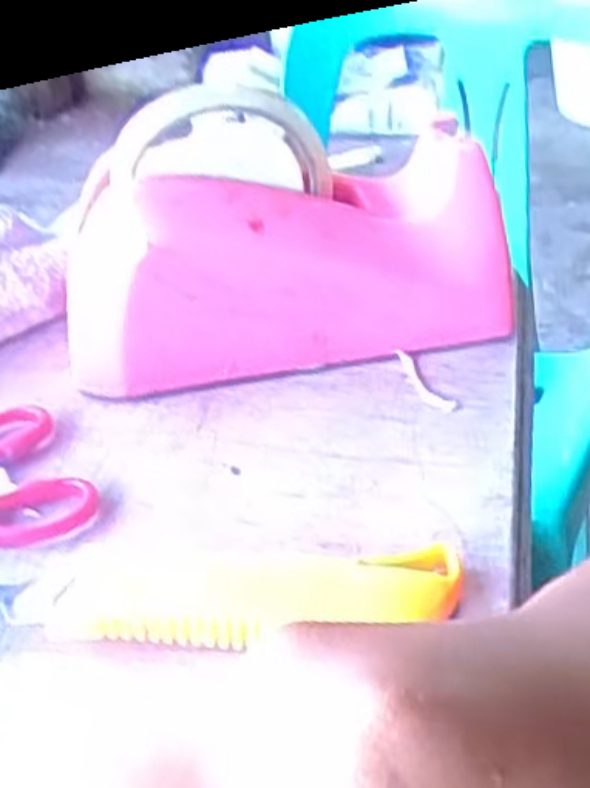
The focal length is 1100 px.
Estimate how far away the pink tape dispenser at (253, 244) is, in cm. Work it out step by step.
Opposite edges: (65, 275), (500, 204)
True size ≈ 19.2 cm
Apparent size = sqrt((500 - 65)^2 + (275 - 204)^2) = 441 px
Distance = focal length * true size / apparent size = 1100 * 19.2 / 441 = 47.9 cm
